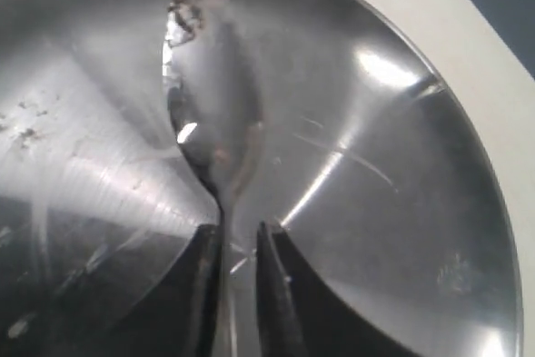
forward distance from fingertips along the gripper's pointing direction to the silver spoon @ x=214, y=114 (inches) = 2.8
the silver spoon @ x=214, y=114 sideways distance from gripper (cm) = 1.0 left
